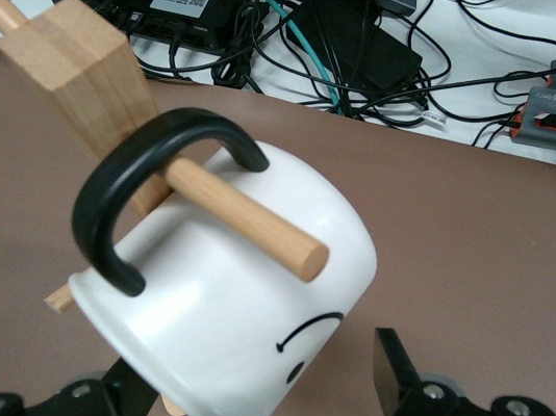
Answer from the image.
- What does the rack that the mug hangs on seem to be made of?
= Light-coloured wood
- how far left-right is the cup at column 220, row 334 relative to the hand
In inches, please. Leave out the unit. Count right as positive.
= -0.5
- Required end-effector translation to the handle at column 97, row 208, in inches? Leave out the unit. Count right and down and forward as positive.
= (-1.7, -2.6, -2.0)
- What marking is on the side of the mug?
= Part of a simple black cartoon face
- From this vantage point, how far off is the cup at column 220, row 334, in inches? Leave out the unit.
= 4.9
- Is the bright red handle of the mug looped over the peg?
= The handle looped over the peg is black, not red.
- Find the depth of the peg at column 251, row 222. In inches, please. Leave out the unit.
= 3.8
